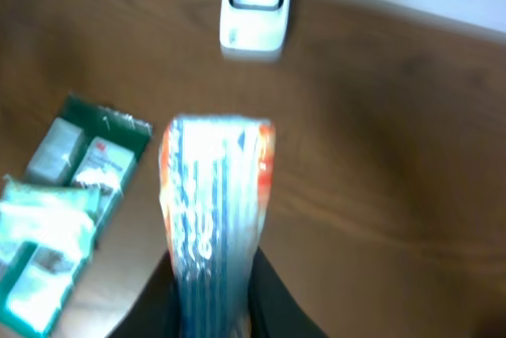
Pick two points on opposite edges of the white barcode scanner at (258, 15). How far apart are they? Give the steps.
True span ≈ 8.6 cm
Opposite edges: (221, 12), (287, 18)
Span in pixels = √((287 − 221)² + (18 − 12)²) = 66 px
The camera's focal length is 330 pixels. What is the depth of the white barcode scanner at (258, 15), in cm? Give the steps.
Distance = focal length × true span / span in pixels = 330 × 8.6 / 66 = 43.0 cm
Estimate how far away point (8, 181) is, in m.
0.45
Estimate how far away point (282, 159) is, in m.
0.44
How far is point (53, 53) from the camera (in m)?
0.50
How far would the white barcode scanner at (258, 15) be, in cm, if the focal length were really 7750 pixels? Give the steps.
Distance = focal length × true span / span in pixels = 7750 × 8.6 / 66 = 1009.8 cm
